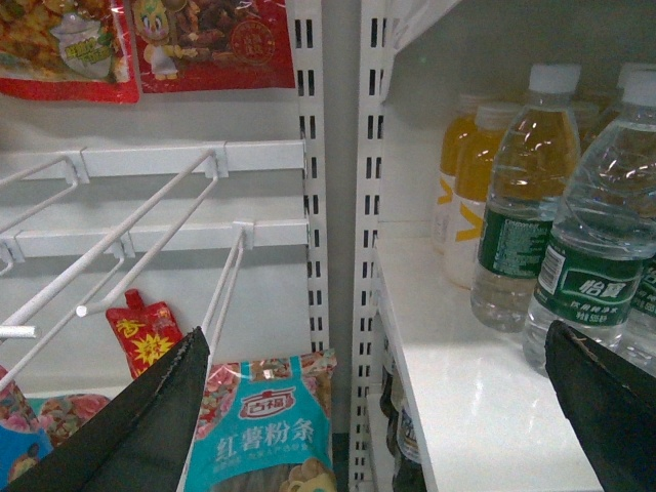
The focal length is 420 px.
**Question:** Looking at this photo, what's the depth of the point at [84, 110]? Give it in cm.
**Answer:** Around 43.3 cm

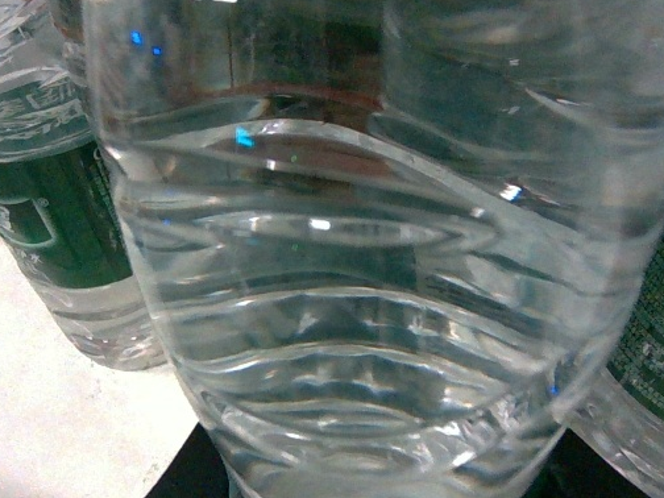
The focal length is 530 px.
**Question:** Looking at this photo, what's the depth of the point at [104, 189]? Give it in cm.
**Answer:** Around 15.6 cm

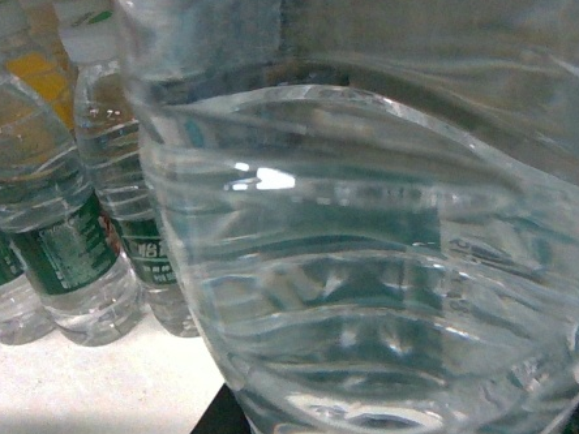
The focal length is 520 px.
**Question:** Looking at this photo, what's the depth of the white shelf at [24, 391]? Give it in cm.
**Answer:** Around 37.9 cm

